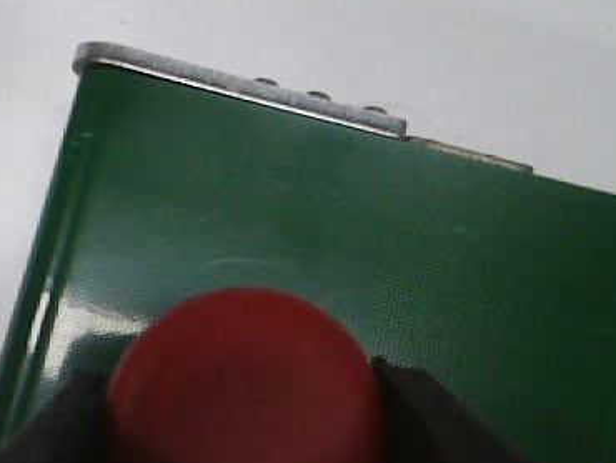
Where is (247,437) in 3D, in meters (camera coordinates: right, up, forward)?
(-0.008, -0.028, 0.109)

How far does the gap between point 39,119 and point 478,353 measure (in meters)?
0.15

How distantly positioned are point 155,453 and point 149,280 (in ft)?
0.26

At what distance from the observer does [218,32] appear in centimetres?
26.8

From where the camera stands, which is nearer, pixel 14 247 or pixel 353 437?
pixel 353 437

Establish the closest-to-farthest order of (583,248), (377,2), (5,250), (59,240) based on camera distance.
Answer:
(59,240)
(583,248)
(5,250)
(377,2)

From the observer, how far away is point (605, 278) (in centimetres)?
20.1

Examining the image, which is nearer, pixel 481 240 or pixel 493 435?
pixel 493 435

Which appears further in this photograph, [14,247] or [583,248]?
[14,247]

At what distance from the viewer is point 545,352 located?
7.71 inches

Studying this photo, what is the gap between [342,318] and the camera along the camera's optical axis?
18.9cm

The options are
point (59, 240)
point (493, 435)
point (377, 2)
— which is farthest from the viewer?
point (377, 2)

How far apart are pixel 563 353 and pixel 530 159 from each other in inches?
3.87

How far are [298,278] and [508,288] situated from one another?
50mm

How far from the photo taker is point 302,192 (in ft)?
0.63

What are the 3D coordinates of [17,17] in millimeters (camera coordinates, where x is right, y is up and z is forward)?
(-93, 68, 256)

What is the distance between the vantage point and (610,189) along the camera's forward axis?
0.28 metres

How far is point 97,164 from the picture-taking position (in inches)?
7.26

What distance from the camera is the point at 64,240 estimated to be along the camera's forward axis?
0.18m

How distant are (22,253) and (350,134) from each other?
0.371ft

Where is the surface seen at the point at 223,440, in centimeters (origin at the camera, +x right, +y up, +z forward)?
(-1.1, -2.8, 10.9)

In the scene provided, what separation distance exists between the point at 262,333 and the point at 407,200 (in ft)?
0.29

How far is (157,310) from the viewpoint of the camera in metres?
0.18
